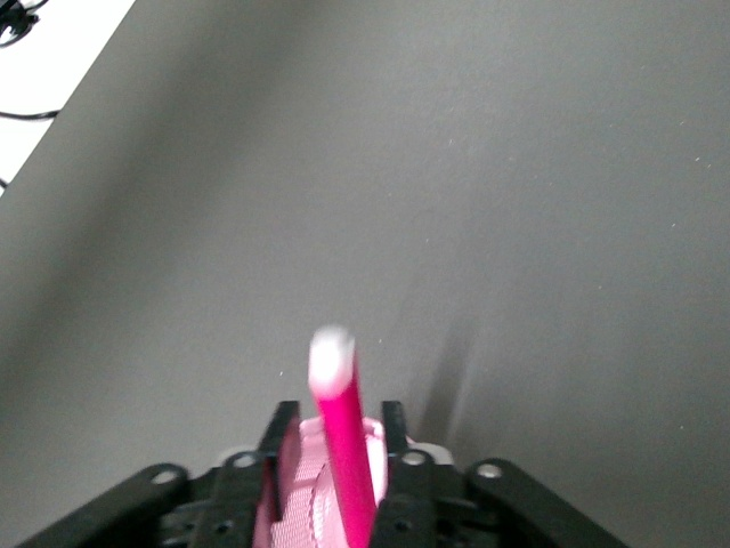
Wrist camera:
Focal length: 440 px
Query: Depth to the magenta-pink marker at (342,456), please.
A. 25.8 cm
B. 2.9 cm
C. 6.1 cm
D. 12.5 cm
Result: D
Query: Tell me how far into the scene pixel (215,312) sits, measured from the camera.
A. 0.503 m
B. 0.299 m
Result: B
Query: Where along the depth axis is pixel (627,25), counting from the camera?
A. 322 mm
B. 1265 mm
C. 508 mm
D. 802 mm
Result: A
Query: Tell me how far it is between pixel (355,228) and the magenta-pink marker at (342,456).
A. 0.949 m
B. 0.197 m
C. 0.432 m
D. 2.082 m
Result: B
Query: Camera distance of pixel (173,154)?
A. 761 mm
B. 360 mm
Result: B
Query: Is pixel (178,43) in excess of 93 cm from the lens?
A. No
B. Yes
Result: A
